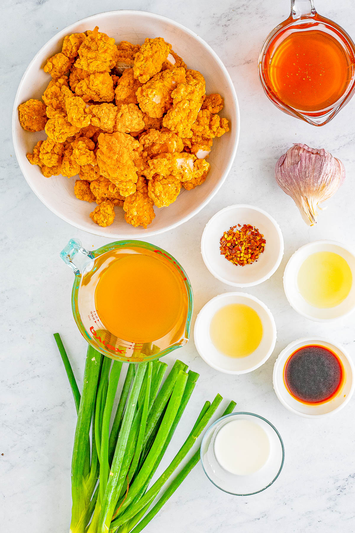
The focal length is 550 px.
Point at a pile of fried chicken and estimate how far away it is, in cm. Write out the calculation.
Position in the image: (124, 124)
Opposite edges: (44, 70), (205, 178)
Size in pixels = sqrt((205 - 44)^2 + (178 - 70)^2) = 194 px
True size: about 16.1 cm
Depth = focal length * true size / size in pixels = 550 * 16.1 / 194 = 45.6 cm
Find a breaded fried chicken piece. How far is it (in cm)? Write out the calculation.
Position in the image: (185, 104)
Opposite edges: (175, 133), (197, 71)
Size in pixels = sqrt((197 - 175)^2 + (133 - 71)^2) = 66 px
True size: about 5.3 cm
Depth = focal length * true size / size in pixels = 550 * 5.3 / 66 = 44.2 cm
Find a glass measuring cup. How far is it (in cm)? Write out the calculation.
Position in the image: (89, 310)
Opposite edges: (66, 245), (171, 351)
Size in pixels = sqrt((171 - 66)^2 + (351 - 245)^2) = 149 px
True size: about 13.2 cm
Depth = focal length * true size / size in pixels = 550 * 13.2 / 149 = 48.7 cm
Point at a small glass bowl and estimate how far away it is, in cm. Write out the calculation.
Position in the image: (243, 480)
Opposite edges: (201, 458), (283, 460)
Size in pixels = sqrt((283 - 201)^2 + (460 - 458)^2) = 82 px
True size: about 8.1 cm
Depth = focal length * true size / size in pixels = 550 * 8.1 / 82 = 54.3 cm
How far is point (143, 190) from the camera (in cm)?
48.3
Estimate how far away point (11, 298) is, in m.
0.56
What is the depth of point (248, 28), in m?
0.53
